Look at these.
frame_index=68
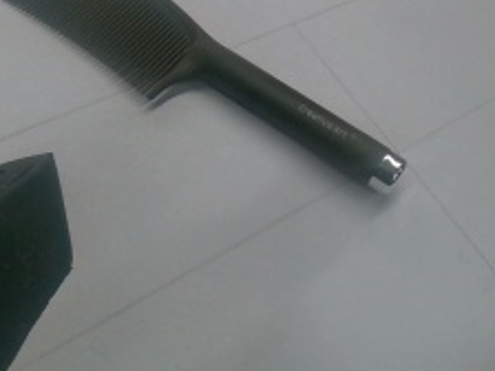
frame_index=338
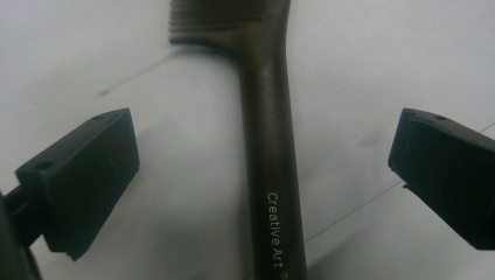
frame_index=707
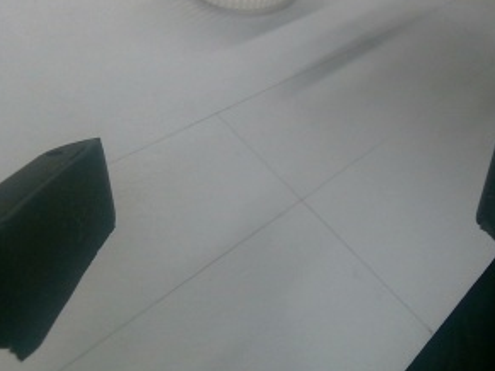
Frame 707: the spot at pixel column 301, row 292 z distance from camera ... 20.5 cm
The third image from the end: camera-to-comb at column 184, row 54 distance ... 23.5 cm
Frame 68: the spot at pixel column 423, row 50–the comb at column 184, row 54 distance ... 13.1 cm
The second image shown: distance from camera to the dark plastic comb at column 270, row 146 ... 8.9 cm
